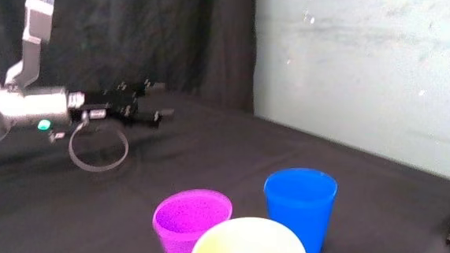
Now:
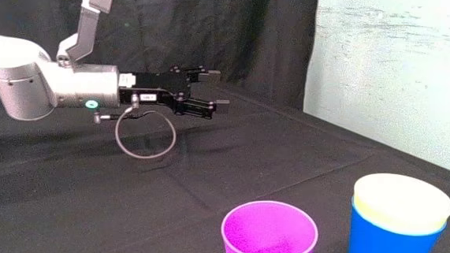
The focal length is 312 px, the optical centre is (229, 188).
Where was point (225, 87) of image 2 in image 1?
[176, 97]
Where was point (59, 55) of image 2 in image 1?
[7, 83]
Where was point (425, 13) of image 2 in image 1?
[348, 17]
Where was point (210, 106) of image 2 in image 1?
[155, 117]
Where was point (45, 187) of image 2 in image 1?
[5, 206]
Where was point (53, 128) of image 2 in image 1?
[11, 151]
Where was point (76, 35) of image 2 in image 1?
[21, 63]
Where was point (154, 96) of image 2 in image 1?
[103, 111]
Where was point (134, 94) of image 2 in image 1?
[84, 112]
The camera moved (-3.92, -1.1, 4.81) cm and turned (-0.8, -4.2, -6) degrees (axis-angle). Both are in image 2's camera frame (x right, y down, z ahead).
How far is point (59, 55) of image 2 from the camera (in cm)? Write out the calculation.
Same point in image 1: (7, 83)
Lens distortion: small
Corrected for the turn = (7, 83) rotated by (0.8, 4.2, 6) degrees = (50, 63)
Shift in x = 50 − 59 = -9 px, too small to triangulate
Depth by eye ≈ 36.5 cm
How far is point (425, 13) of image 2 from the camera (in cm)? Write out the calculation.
Same point in image 1: (348, 17)
Lens distortion: small
Corrected for the turn = (348, 17) rotated by (0.8, 4.2, 6) degrees = (394, 21)
Shift in x = 394 − 425 = -31 px
Pixels from centre = 394 − 229 = 165 px
Depth = (focal length × move right − pixels from centre × move ahead) ÷ shift = (312 × (-3.92) − 165 × 4.81) ÷ (-31) = (-1223.04 − 793.65) ÷ (-31) = -2016.69 ÷ (-31) = 65.1 cm
